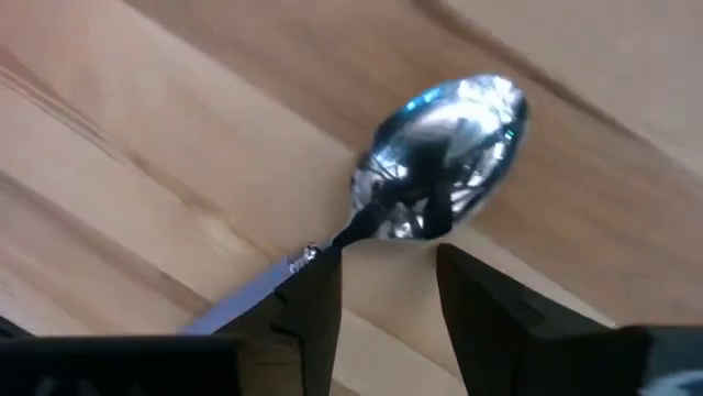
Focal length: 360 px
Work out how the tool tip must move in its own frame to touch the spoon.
right: 0.3 in, up: 1.3 in, back: 0.4 in

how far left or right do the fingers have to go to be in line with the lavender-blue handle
left: 2.1 in

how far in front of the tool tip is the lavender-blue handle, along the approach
0.8 in

